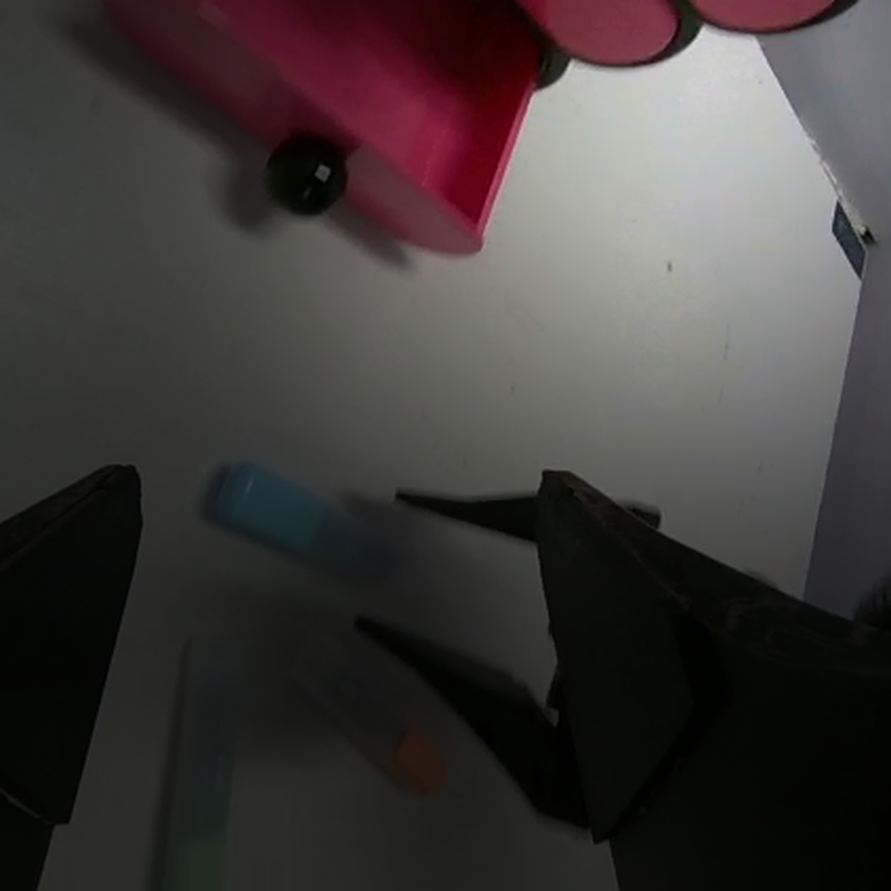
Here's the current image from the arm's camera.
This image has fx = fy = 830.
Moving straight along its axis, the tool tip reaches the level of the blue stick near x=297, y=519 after 87 millimeters.
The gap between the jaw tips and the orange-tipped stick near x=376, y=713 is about 254 millimeters.
